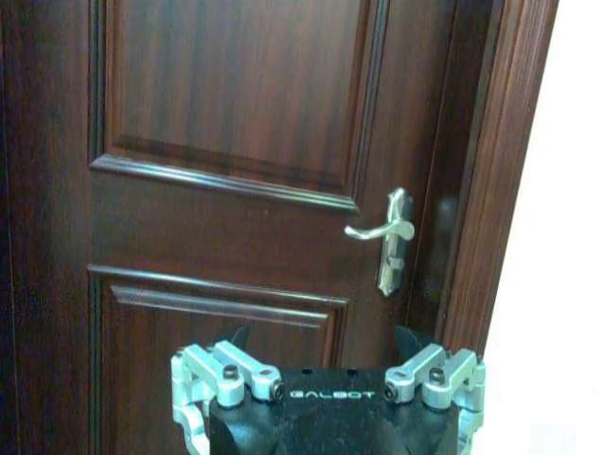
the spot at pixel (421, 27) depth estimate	49 cm
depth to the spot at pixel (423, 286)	51 cm
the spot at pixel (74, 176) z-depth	47 cm
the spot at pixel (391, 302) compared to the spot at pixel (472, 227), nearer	the spot at pixel (472, 227)
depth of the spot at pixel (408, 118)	51 cm
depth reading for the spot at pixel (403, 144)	52 cm
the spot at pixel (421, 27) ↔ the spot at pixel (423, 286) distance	32 cm
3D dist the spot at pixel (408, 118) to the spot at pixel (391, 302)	24 cm
